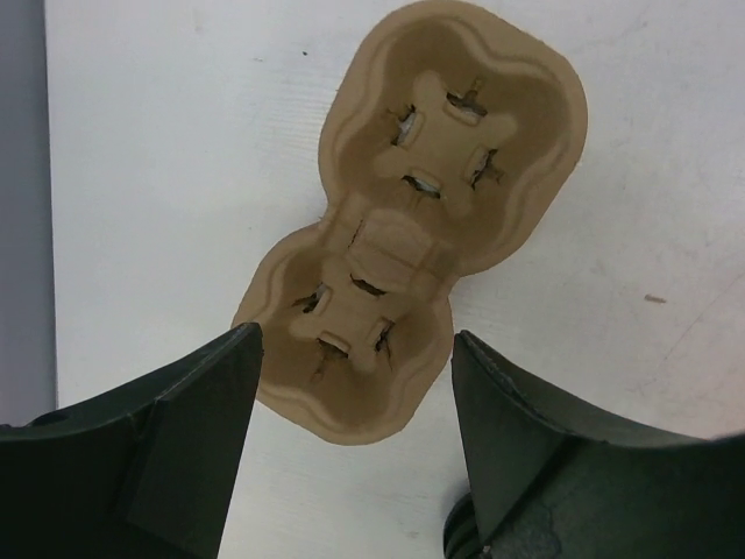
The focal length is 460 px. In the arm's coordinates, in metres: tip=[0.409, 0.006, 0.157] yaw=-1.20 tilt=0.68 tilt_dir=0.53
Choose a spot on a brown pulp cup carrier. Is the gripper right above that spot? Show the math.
Brown pulp cup carrier: at (408, 221)
Going straight down, the gripper lands at: (382, 287)
Gap right in the image ≈ 0.012 m
Gap up in the image ≈ 0.032 m
Image right, in the arm's axes = (cos(yaw), sin(yaw)) = (cos(-1.20), sin(-1.20)) = (0.362, -0.932)
Image up, in the arm's axes = (-sin(yaw), cos(yaw)) = (0.932, 0.362)
Move = gap right * image right + gap up * image up = 0.012 * (0.362, -0.932) + 0.032 * (0.932, 0.362) = (0.034, 0.000) m
New position = tip + move = (0.409, 0.006) + (0.034, 0.000) = (0.443, 0.006) m
Length of the move = sqrt(0.034^2 + 0.000^2) = 0.034 m
Lined up (within 0.02 m)? 0.034 >= 0.02, so no
